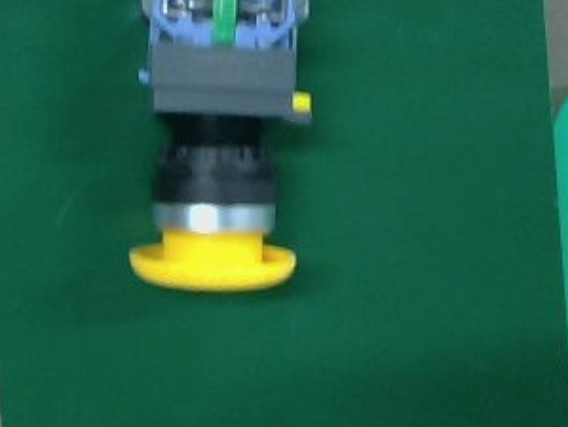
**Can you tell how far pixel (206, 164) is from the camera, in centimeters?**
20.1 cm

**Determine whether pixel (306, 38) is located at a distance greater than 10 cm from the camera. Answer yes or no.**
yes

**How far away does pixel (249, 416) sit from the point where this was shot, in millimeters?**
229 mm

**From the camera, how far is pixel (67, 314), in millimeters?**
217 mm

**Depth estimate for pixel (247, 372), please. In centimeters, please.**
22.7 cm

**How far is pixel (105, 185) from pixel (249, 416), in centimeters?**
6.9 cm

